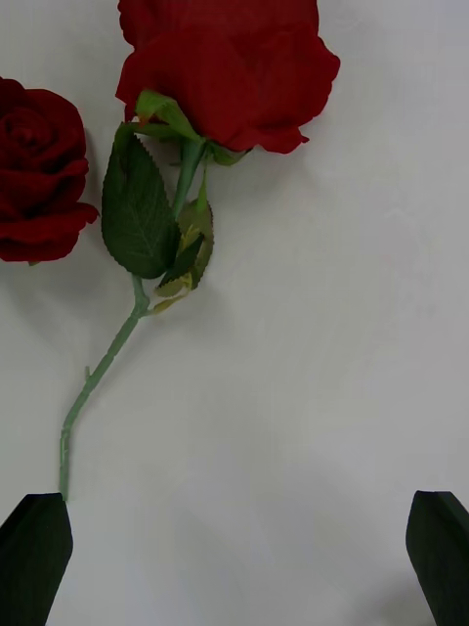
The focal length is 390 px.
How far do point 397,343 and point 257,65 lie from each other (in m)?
0.149

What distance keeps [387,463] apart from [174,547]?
149mm

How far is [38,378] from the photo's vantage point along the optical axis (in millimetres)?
236

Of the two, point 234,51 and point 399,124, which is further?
point 399,124

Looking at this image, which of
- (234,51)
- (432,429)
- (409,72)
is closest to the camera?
(234,51)

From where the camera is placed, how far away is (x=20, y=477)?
0.841 ft

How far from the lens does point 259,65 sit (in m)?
0.133

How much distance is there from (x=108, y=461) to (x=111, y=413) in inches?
1.36

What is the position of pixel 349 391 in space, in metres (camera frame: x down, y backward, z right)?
(0.043, -0.214, 0.067)

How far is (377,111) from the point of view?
0.180 metres

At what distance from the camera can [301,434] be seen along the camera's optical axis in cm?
22.3

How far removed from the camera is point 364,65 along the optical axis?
0.177 m

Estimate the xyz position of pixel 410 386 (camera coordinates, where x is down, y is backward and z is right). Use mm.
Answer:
(40, -209, 99)

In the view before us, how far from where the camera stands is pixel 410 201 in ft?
0.616

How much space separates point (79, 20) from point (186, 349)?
6.90 inches

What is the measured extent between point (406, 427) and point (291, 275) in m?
0.108

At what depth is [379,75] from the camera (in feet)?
0.581

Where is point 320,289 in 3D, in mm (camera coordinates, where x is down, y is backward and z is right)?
(-13, -203, 48)

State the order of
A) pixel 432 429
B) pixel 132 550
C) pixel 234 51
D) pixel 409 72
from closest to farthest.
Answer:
pixel 234 51 → pixel 409 72 → pixel 432 429 → pixel 132 550

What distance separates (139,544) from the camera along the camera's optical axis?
0.257m

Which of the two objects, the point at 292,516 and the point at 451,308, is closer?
the point at 451,308

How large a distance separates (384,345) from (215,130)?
0.138 metres
